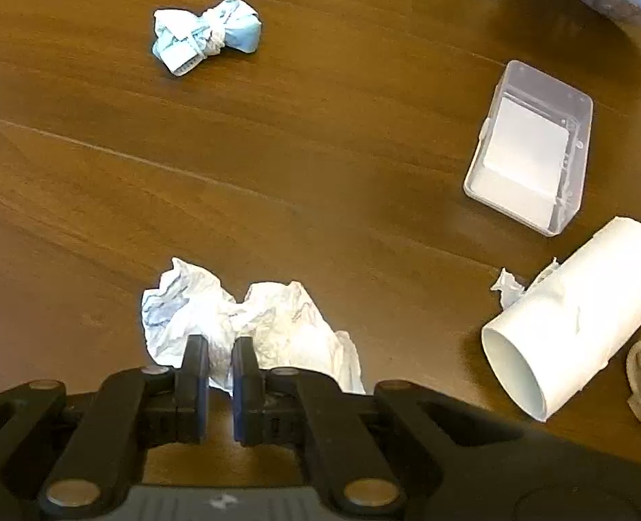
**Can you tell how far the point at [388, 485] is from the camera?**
Roughly 0.067 meters from the viewpoint.

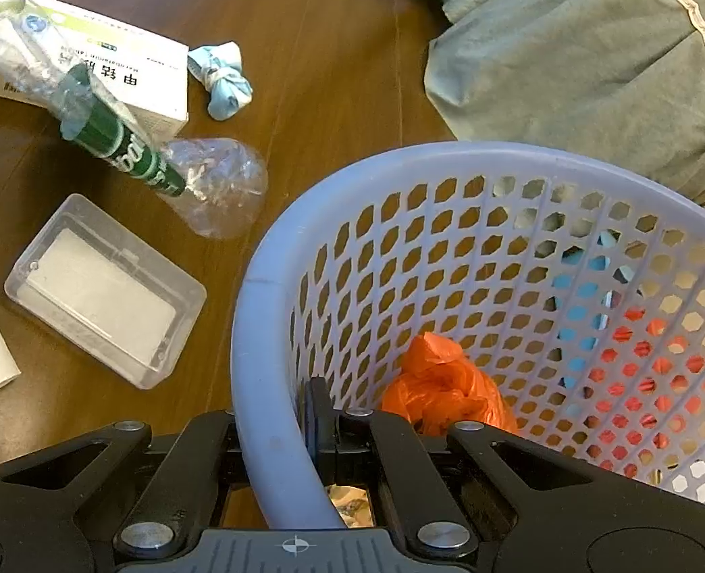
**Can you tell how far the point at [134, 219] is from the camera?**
Roughly 0.250 meters from the viewpoint.

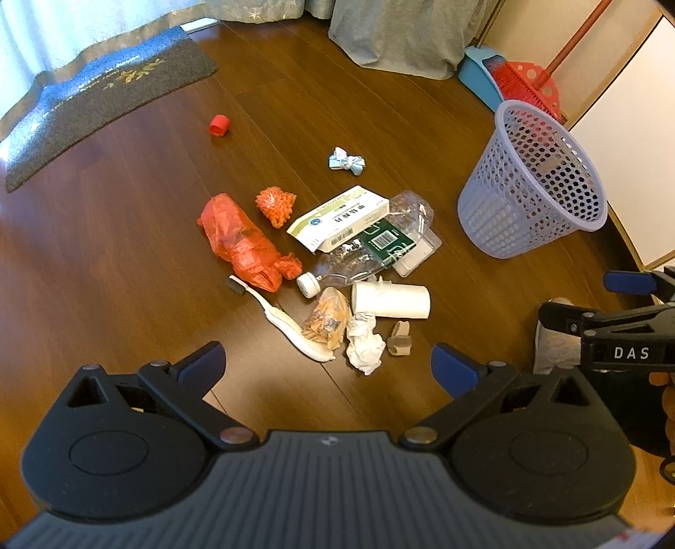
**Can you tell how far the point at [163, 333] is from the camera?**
Roughly 0.386 meters from the viewpoint.

